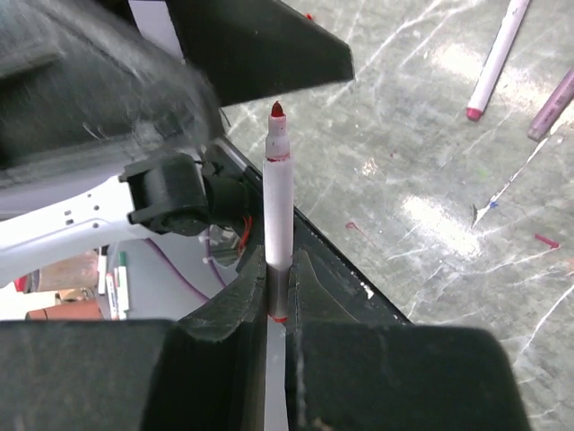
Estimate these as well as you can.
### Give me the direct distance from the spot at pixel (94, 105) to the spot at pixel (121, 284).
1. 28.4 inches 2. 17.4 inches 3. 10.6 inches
1

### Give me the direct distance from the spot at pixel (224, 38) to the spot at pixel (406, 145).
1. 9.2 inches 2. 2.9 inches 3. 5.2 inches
1

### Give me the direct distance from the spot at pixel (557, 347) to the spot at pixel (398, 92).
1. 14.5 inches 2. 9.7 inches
2

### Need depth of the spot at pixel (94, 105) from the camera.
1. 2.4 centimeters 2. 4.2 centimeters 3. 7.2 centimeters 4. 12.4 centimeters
3

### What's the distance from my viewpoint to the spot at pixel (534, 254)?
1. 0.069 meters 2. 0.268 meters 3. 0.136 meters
2

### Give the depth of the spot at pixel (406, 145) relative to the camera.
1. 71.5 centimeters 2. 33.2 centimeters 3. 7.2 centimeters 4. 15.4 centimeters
2

